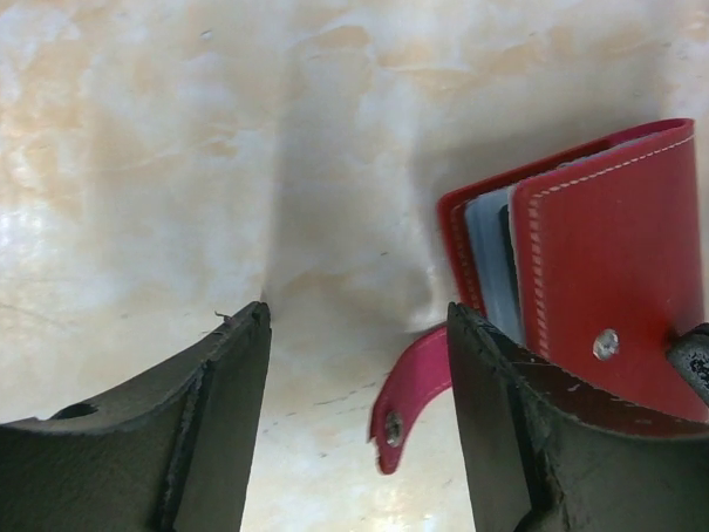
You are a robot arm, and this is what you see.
Right now, the red card holder at (x=605, y=224) is 7.2 cm from the gripper tips.
